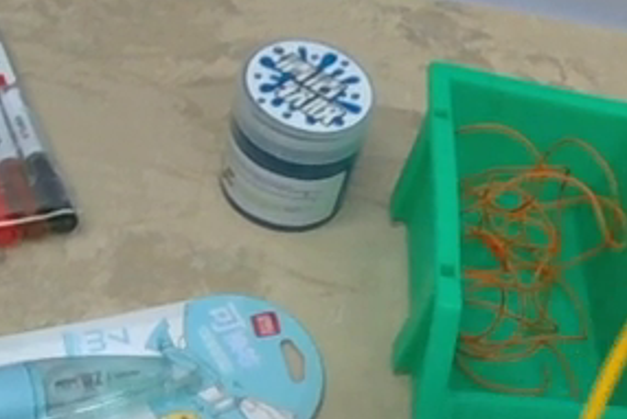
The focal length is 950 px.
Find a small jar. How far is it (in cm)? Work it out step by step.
Position in the image: (305, 91)
Endpoints: (274, 229), (317, 43)
Span in the image = sqrt((317 - 274)**2 + (229 - 43)**2) = 191 px
Actual span ~ 9.1 cm
Depth = focal length * actual span / span in the image = 950 * 9.1 / 191 = 45.3 cm
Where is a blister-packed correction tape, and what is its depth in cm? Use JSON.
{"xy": [60, 404], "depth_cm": 36.7}
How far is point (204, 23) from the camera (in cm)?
53.6
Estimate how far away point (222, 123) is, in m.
0.497
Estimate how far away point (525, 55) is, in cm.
60.7
